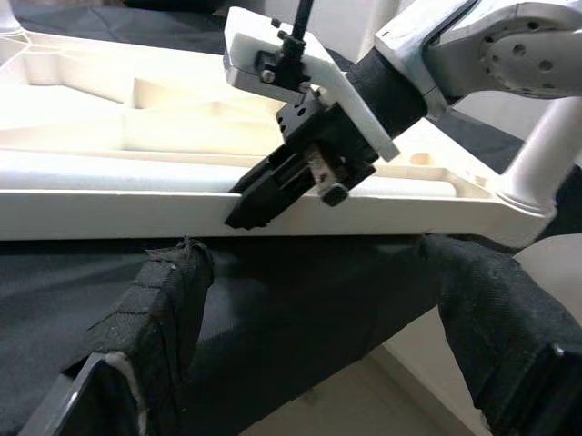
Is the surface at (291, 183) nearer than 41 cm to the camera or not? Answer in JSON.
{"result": true}

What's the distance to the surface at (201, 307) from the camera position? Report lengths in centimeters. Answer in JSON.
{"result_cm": 9}

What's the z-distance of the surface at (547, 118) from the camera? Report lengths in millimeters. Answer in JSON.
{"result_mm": 309}

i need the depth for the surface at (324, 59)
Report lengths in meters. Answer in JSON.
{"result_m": 0.17}

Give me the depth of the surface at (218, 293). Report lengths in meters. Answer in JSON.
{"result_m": 0.22}

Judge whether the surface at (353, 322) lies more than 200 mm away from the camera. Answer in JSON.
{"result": true}

